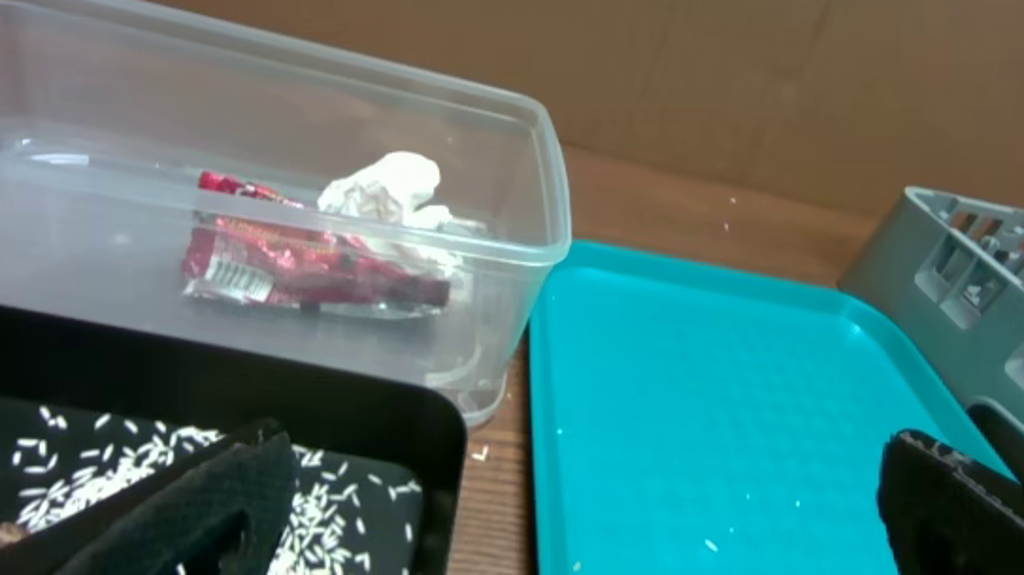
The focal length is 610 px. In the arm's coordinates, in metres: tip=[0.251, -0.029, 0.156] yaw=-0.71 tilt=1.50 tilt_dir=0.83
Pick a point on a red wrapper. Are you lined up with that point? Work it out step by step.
Red wrapper: at (255, 262)
Spot straight below the gripper: below the image
Offset right in the image ≈ -0.106 m
Offset up in the image ≈ 0.131 m
Image right, in the arm's axes = (cos(yaw), sin(yaw)) = (cos(-0.71), sin(-0.71)) = (0.758, -0.652)
Image up, in the arm's axes = (-sin(yaw), cos(yaw)) = (0.652, 0.758)
Move = offset right × image right + offset up × image up = -0.106 × (0.758, -0.652) + 0.131 × (0.652, 0.758) = (0.005, 0.168) m
Goal = tip + move = (0.251, -0.029) + (0.005, 0.168) = (0.256, 0.139) m
Distance to move = √(0.005² + 0.168²) = 0.168 m
Lined up (within 0.02 m)? 0.168 ≥ 0.02, so no
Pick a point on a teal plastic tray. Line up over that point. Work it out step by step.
Teal plastic tray: at (728, 385)
Spot straight below the gripper: below the image
Offset right in the image ≈ 0.145 m
Offset up in the image ≈ 0.218 m
Image right, in the arm's axes = (cos(yaw), sin(yaw)) = (cos(-0.71), sin(-0.71)) = (0.758, -0.652)
Image up, in the arm's axes = (-sin(yaw), cos(yaw)) = (0.652, 0.758)
Move = offset right × image right + offset up × image up = 0.145 × (0.758, -0.652) + 0.218 × (0.652, 0.758) = (0.252, 0.071) m
Goal = tip + move = (0.251, -0.029) + (0.252, 0.071) = (0.503, 0.042) m
Distance to move = √(0.252² + 0.071²) = 0.262 m
Already lined up (within 0.02 m)? 0.262 ≥ 0.02, so no
